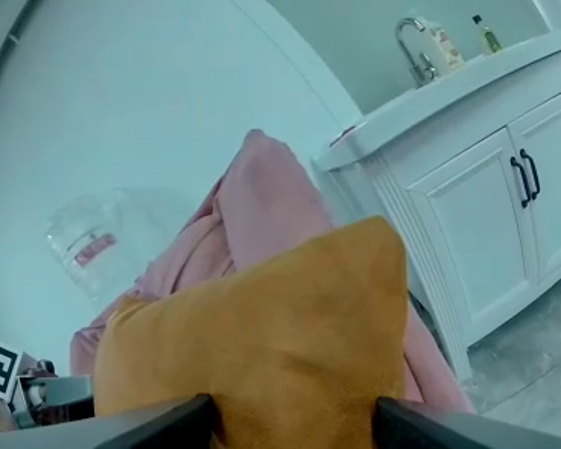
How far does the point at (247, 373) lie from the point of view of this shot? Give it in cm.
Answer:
7.9 centimeters.
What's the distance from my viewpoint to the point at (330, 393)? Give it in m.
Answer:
About 0.068 meters from the camera.
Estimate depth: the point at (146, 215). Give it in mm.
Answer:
I'd estimate 997 millimeters.
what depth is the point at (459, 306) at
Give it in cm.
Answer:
The point at (459, 306) sits about 46.0 centimeters away.
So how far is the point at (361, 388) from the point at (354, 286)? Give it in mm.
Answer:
About 40 millimeters, straight-line.
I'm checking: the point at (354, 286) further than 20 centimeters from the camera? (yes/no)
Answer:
no
